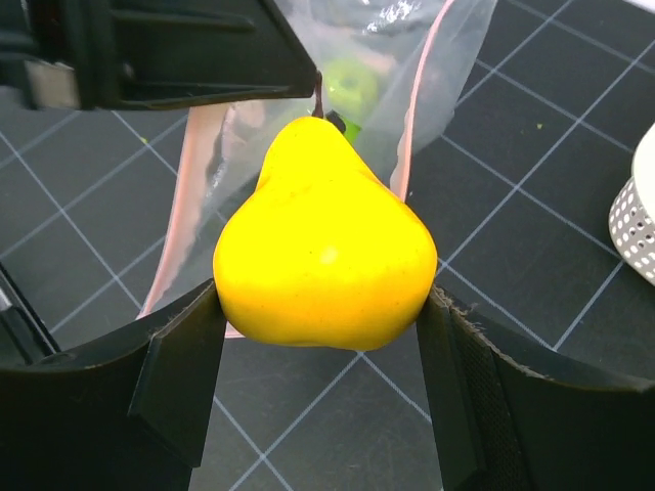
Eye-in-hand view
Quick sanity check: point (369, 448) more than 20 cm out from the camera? Yes
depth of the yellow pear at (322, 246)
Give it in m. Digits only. 0.111
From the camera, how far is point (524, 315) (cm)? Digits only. 33.1
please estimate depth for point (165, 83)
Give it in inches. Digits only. 4.7
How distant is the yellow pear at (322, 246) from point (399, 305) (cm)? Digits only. 2.9
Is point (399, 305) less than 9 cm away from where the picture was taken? No
